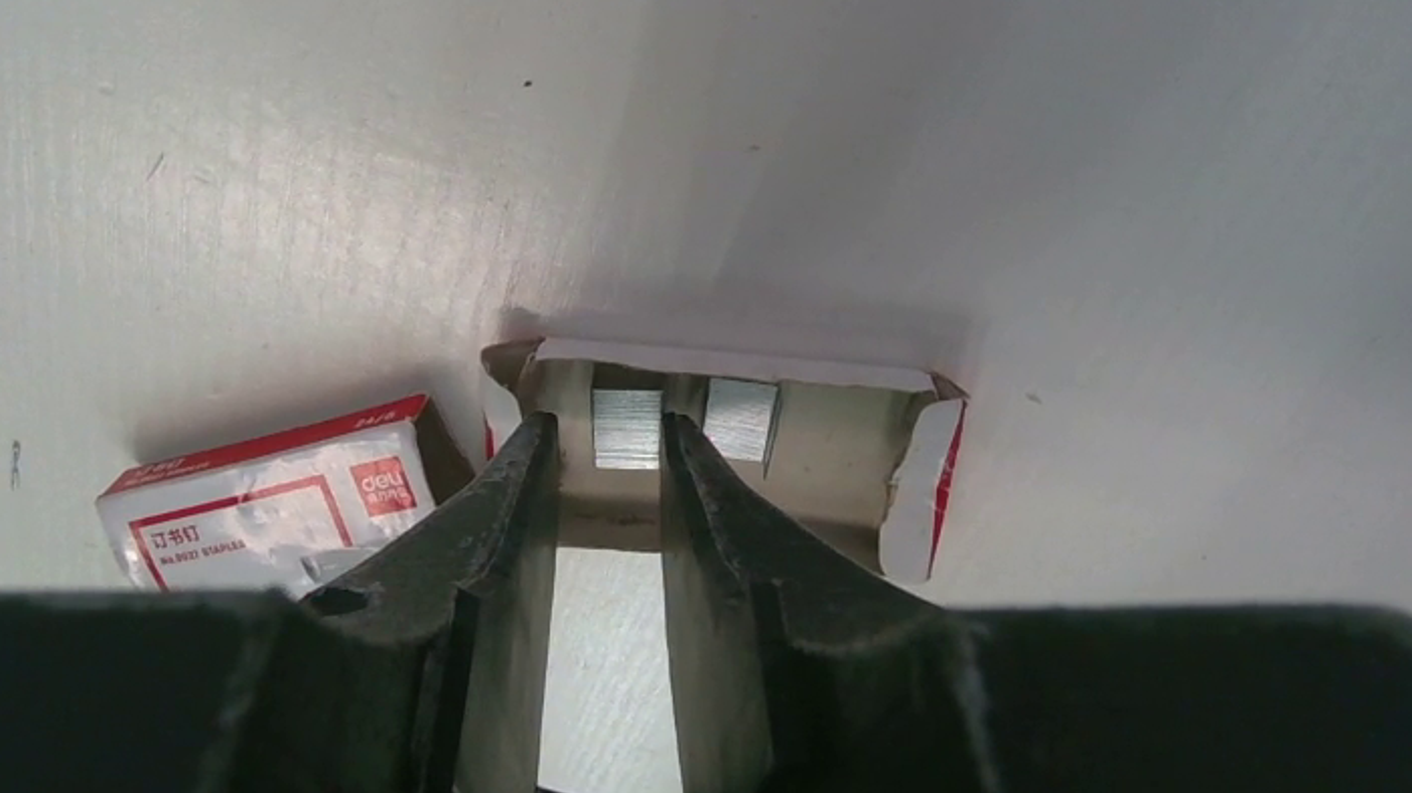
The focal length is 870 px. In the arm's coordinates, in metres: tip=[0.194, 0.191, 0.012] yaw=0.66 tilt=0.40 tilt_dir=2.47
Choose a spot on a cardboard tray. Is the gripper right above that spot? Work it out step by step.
Cardboard tray: at (844, 449)
Spot straight below the gripper: (607, 427)
Gap right in the picture ≈ 0.041 m
Gap up in the picture ≈ -0.001 m
Picture right, in the arm's axes = (cos(yaw), sin(yaw)) = (cos(0.66), sin(0.66)) = (0.790, 0.613)
Picture up, in the arm's axes = (-sin(yaw), cos(yaw)) = (-0.613, 0.790)
Move = gap right × picture right + gap up × picture up = 0.041 × (0.790, 0.613) + (-0.001) × (-0.613, 0.790) = (0.033, 0.024) m
New position = tip + move = (0.194, 0.191) + (0.033, 0.024) = (0.227, 0.215) m
Distance to move = √(0.033² + 0.024²) = 0.041 m
Lined up (within 0.02 m)? 0.041 ≥ 0.02, so no
